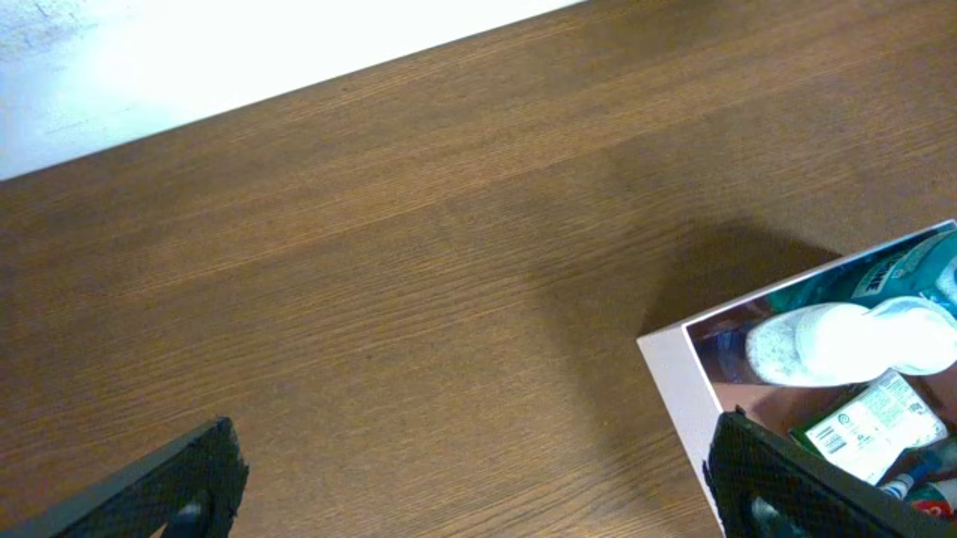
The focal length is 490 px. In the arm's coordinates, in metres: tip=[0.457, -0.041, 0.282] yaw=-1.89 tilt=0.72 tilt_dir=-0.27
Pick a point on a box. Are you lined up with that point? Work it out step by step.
Box: pixel (699, 395)
Going straight down, the gripper lands at: (493, 410)
Gap right in the image ~ 0.130 m
Gap up in the image ~ 0.011 m
Image right, in the arm's axes = (cos(yaw), sin(yaw)) = (cos(-1.89), sin(-1.89)) = (-0.314, -0.949)
Image up, in the arm's axes = (-sin(yaw), cos(yaw)) = (0.949, -0.314)
Move = gap right * image right + gap up * image up = 0.130 * (-0.314, -0.949) + 0.011 * (0.949, -0.314) = (-0.030, -0.127) m
Goal = tip + move = (0.457, -0.041) + (-0.030, -0.127) = (0.427, -0.168) m
Length of the move = sqrt((-0.030)**2 + (-0.127)**2) = 0.130 m
Lined up (within 0.02 m)? 0.130 >= 0.02, so no
